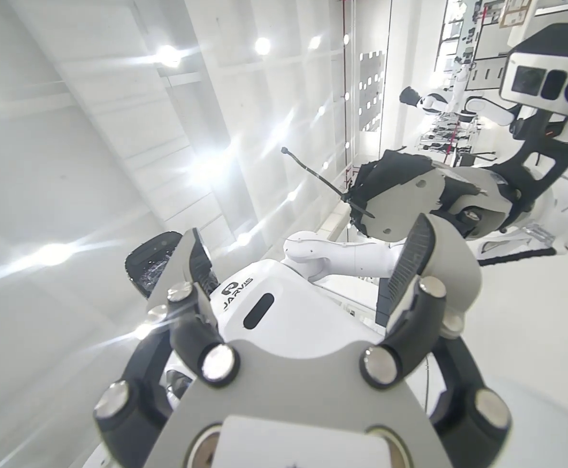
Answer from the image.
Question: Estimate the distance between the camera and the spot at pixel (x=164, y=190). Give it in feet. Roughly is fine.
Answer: 10 feet

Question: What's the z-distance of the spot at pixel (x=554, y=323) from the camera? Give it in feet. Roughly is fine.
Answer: 3 feet

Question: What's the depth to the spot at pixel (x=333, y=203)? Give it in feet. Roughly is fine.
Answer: 24 feet

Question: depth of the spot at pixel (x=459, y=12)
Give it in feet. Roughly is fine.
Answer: 13 feet

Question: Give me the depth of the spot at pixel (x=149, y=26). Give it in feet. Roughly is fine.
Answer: 8 feet

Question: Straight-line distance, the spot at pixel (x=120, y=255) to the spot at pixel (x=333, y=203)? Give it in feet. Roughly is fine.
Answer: 19 feet

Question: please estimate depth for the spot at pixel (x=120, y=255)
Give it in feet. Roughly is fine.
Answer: 10 feet

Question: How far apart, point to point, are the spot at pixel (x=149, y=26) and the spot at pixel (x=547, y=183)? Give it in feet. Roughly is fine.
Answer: 12 feet

